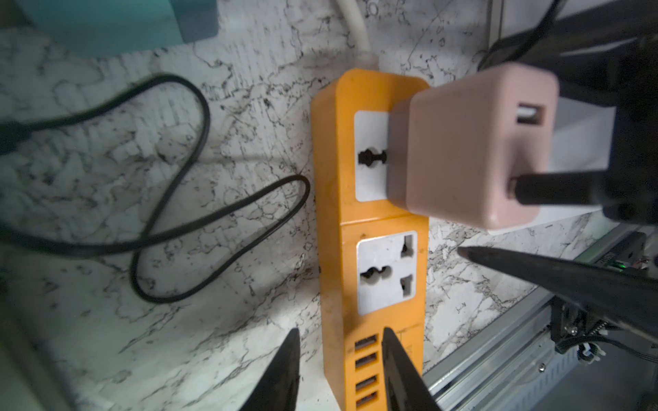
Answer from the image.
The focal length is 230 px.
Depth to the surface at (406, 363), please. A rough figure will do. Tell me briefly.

The depth at the surface at (406, 363) is 7 centimetres.

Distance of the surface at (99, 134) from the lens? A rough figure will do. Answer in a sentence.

The distance from the camera to the surface at (99, 134) is 8 centimetres.

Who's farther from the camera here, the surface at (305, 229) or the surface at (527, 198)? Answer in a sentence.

Given the surface at (305, 229) and the surface at (527, 198), the farther one from the lens is the surface at (305, 229).

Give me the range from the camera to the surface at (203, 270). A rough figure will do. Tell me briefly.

The surface at (203, 270) sits 10 centimetres from the camera.

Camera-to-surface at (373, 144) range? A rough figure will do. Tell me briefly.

The depth of the surface at (373, 144) is 9 centimetres.

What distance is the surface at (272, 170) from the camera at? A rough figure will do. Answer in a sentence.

The picture puts the surface at (272, 170) at a depth of 11 centimetres.

